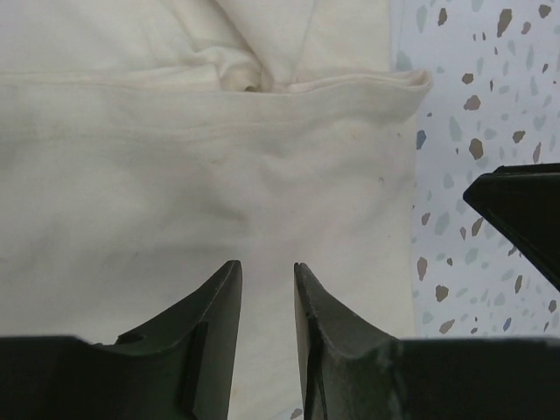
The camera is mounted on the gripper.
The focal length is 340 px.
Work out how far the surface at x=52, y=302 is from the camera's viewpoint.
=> approximately 0.161 m
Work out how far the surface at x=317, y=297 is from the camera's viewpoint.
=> approximately 0.102 m
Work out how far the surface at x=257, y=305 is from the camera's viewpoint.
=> approximately 0.211 m
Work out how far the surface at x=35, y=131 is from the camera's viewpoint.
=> approximately 0.143 m
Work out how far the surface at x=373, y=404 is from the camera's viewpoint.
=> approximately 0.038 m
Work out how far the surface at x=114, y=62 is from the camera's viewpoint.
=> approximately 0.151 m
